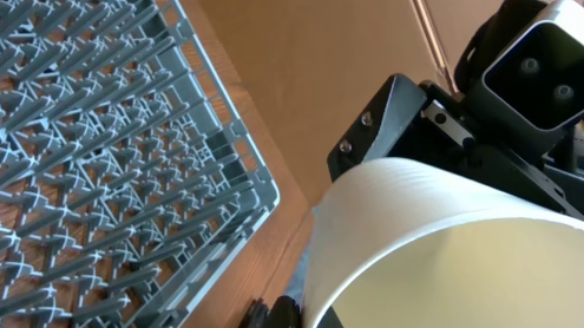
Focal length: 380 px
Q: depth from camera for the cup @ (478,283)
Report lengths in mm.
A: around 128 millimeters
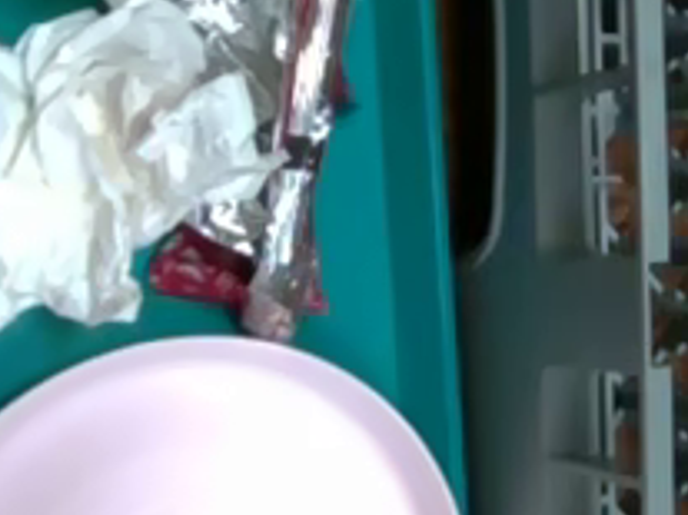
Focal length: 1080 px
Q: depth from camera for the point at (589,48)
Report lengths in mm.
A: around 316 millimeters
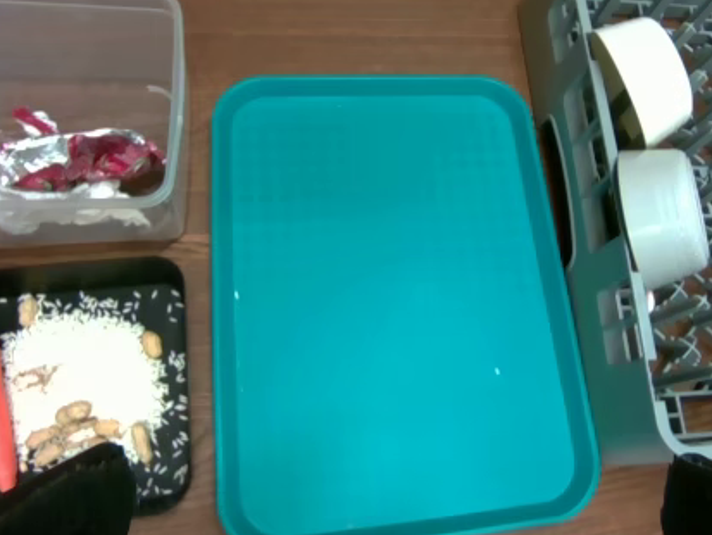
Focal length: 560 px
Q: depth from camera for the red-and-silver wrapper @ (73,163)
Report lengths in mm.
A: around 438 millimeters
